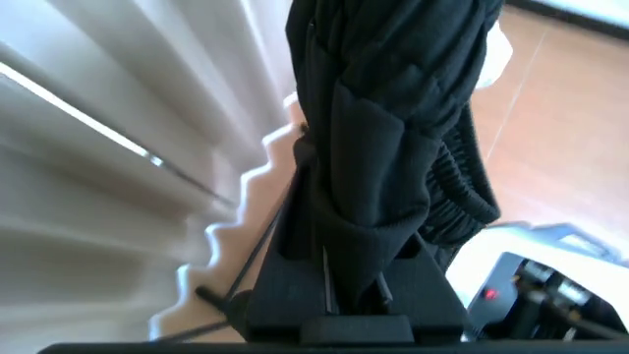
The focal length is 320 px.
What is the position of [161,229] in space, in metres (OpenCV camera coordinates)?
(-0.439, 0.151, 0.932)

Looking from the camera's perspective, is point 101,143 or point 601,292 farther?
point 601,292

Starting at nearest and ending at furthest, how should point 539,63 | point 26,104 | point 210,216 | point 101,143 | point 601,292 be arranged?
point 26,104
point 101,143
point 601,292
point 210,216
point 539,63

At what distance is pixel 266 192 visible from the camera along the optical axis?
1299 millimetres

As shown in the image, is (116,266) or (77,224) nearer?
(77,224)

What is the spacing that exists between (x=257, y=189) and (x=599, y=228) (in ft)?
4.073

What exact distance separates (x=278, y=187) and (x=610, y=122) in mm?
1308

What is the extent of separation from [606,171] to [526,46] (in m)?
0.597

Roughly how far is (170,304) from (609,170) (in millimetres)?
1700

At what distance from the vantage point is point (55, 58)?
1.600ft

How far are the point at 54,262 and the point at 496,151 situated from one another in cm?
140.4

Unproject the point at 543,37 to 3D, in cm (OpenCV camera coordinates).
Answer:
(99.0, -60.1, 137.0)

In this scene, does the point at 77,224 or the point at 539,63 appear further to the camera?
the point at 539,63

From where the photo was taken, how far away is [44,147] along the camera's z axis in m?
0.551

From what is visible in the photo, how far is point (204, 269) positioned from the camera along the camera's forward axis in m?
1.230

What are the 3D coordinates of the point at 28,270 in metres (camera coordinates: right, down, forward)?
(-0.551, 0.181, 0.617)

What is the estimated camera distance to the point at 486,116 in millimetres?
1291

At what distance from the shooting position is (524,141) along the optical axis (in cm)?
124.3

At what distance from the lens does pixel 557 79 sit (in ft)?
4.280

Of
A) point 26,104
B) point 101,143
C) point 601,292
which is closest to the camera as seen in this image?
point 26,104

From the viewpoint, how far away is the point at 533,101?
128.7cm

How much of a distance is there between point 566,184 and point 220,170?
1254 mm

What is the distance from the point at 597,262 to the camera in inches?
32.24
